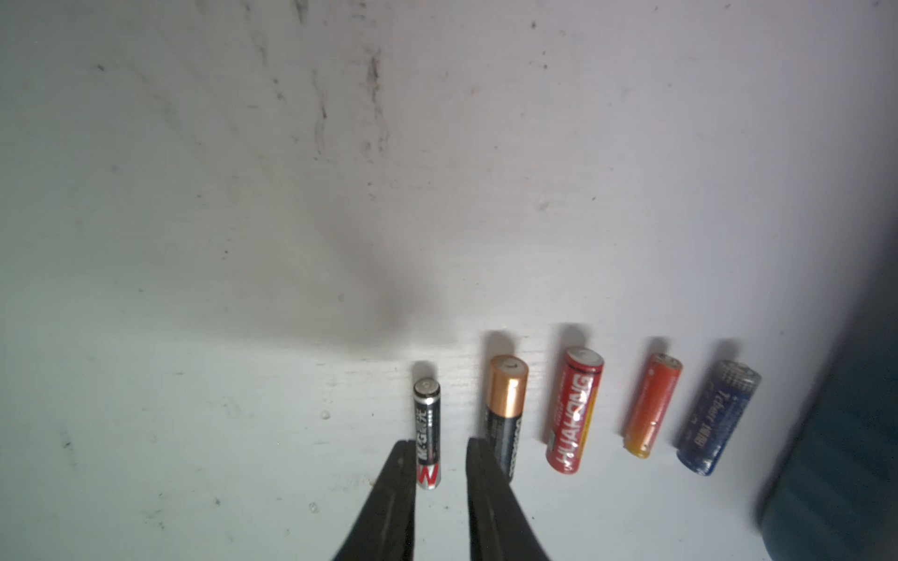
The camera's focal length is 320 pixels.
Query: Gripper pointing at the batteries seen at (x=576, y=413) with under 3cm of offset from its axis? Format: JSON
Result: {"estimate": false}
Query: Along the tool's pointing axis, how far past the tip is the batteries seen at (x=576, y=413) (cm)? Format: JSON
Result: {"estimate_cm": 2.1}
